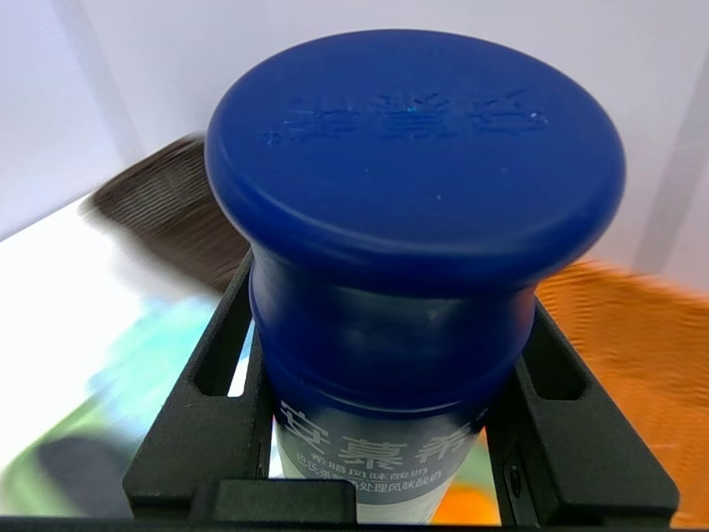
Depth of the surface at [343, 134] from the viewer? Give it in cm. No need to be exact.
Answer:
7 cm
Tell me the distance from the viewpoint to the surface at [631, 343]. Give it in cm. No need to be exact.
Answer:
42 cm
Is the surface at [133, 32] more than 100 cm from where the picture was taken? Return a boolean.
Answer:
false
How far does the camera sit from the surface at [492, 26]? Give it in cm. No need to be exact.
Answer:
36 cm
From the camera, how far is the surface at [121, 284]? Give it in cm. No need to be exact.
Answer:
63 cm
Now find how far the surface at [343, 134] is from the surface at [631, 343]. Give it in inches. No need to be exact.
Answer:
17 in
